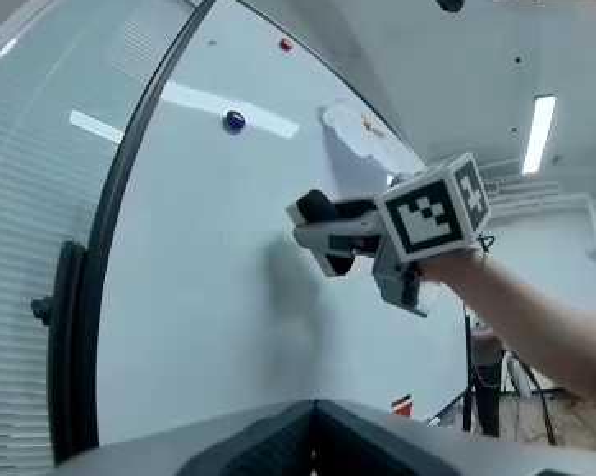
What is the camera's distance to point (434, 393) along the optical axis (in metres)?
0.54

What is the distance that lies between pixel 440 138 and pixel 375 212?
3591 mm

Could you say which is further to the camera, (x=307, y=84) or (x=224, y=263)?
(x=307, y=84)

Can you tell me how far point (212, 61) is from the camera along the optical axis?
34.5 cm

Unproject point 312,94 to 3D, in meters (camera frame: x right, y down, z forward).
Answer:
(0.029, -0.305, 0.502)

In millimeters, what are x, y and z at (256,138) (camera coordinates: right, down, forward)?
(-59, -146, 357)

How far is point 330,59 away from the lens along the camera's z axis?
2327 mm

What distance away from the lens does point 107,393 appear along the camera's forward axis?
15.2 cm

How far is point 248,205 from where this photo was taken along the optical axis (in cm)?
31.3

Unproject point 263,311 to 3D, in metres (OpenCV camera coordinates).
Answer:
(-0.041, 0.085, 0.281)

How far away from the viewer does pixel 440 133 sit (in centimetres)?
297.3

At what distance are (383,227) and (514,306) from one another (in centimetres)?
16.4

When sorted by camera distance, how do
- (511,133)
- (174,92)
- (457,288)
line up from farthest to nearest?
(511,133)
(174,92)
(457,288)

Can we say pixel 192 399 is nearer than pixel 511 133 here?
Yes

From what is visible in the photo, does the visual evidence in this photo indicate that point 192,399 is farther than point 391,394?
No

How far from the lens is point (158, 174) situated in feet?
0.81

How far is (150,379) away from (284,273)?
0.646 ft

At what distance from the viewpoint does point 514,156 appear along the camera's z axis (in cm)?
296.7

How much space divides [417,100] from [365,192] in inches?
112.00

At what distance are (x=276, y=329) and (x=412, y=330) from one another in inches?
15.58

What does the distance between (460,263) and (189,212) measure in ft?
0.94

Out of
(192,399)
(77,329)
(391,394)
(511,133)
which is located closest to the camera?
(77,329)

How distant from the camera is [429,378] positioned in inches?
20.99
